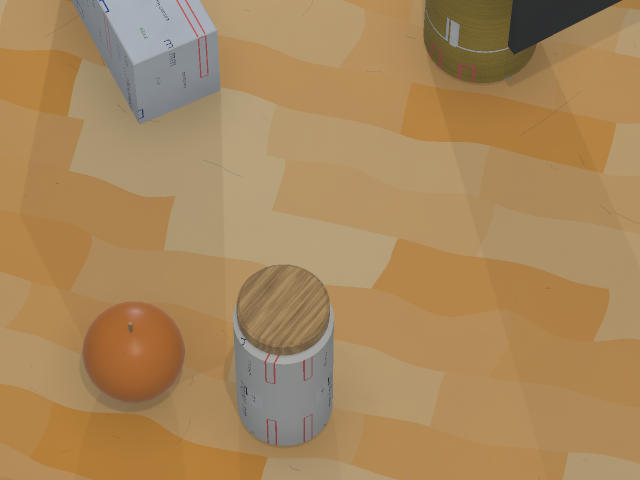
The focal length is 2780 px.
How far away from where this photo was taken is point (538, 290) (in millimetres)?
1863

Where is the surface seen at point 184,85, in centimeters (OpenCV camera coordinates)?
(-9.3, -10.6, 191.0)

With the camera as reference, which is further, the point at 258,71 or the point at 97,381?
the point at 258,71

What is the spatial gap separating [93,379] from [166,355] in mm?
51

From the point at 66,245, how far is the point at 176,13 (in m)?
0.174

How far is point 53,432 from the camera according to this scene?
181.2 cm

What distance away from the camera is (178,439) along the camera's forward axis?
1.809m

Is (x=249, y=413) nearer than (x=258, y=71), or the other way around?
(x=249, y=413)

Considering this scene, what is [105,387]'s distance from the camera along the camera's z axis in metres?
1.788

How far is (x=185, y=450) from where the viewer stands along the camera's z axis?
180.6cm

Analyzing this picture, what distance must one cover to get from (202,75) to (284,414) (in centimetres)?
27.6

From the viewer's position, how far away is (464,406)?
1.821 meters

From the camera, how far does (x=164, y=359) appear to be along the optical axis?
1781 millimetres

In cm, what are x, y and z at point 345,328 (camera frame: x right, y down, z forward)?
(1.7, 5.9, 184.9)

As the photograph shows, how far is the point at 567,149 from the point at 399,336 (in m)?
0.187

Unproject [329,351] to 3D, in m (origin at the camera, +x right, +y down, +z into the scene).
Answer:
(0.006, 0.069, 1.723)

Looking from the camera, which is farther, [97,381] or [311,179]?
[311,179]

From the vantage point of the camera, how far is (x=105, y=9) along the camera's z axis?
1878 mm

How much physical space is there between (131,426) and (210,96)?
0.258 m

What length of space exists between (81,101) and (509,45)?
0.305 m

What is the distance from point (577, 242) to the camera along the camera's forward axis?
6.171 ft
